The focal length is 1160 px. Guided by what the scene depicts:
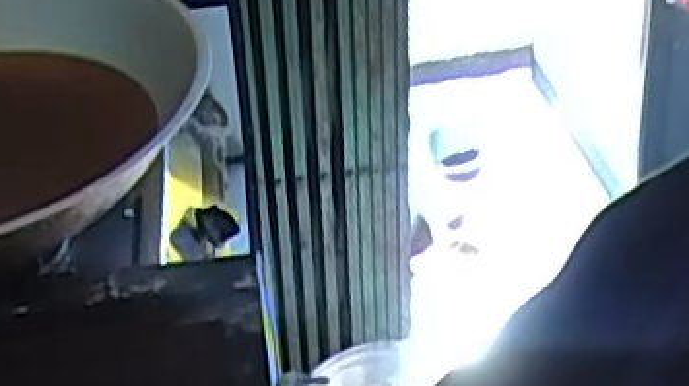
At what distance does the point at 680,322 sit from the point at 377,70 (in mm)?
1144

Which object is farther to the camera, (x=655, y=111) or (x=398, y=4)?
(x=655, y=111)

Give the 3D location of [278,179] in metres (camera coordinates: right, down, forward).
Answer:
(-0.080, -0.017, 1.408)

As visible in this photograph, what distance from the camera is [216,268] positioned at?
0.778 meters

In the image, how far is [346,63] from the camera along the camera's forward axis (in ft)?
4.461

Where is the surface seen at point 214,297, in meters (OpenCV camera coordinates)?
(-0.087, 0.070, 0.780)

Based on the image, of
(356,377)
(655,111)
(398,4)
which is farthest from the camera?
(655,111)

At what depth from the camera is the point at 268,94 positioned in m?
1.303

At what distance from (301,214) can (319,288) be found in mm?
132

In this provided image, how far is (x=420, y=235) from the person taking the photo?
2.178 metres

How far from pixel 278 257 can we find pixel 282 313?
0.312ft

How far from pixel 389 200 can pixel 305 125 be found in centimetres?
22.0

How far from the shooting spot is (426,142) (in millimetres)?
2284

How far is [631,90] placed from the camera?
2.666 m

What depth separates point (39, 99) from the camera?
101.6 cm

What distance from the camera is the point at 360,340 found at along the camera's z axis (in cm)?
166.1

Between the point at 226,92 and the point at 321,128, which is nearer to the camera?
the point at 226,92

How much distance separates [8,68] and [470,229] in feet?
4.636

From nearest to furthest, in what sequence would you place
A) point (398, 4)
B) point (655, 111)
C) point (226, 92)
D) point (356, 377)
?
point (226, 92) → point (398, 4) → point (356, 377) → point (655, 111)

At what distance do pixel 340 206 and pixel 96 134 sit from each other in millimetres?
454

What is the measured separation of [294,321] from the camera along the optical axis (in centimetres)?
155.9

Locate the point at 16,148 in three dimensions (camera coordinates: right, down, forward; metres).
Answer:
(-0.304, -0.041, 1.068)

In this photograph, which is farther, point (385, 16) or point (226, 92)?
point (385, 16)
